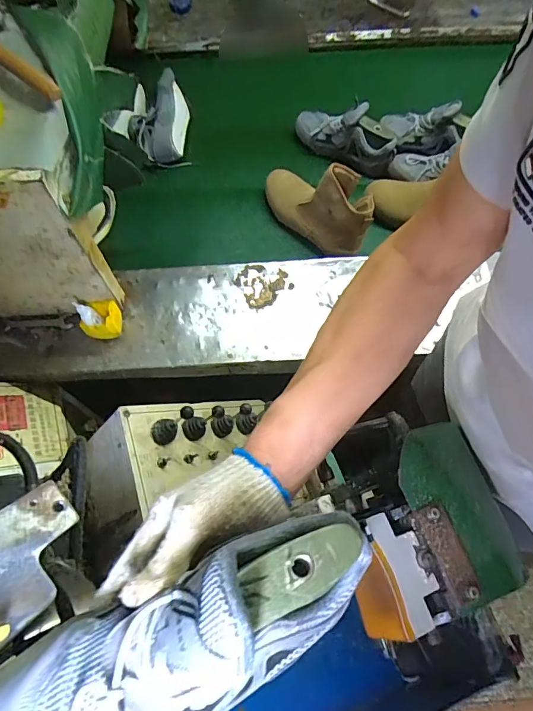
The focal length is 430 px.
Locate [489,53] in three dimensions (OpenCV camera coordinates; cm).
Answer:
(64.6, -87.4, 124.7)

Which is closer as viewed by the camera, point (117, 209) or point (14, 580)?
point (14, 580)

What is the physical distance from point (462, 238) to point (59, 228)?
56.3cm

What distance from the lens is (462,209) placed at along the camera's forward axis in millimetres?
331

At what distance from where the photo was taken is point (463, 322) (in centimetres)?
55.3

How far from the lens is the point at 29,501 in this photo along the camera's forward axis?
0.367 meters

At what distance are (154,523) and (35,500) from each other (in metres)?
0.112

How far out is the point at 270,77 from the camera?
1260 mm

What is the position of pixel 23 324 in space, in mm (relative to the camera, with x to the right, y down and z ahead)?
(-487, -62, 866)

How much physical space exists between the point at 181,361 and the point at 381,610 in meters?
0.558

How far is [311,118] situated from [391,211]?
1.062 ft

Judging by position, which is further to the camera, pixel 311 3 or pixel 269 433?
pixel 311 3

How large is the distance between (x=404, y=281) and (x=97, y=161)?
0.566 meters

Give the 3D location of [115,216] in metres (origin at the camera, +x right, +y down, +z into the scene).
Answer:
(-0.352, -0.324, 1.006)

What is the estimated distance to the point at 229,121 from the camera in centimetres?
136.6

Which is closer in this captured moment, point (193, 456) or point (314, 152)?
point (193, 456)

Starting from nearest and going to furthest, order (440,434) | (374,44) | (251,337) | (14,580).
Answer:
(14,580), (440,434), (251,337), (374,44)

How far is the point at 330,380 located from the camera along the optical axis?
14.69 inches

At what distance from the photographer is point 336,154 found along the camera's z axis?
106.3 centimetres

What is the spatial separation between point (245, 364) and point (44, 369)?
383 millimetres

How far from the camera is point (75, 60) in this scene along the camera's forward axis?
66.4cm

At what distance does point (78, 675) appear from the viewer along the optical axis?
27.0 cm

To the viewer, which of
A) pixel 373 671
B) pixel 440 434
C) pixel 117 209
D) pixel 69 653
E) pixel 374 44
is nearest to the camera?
pixel 69 653
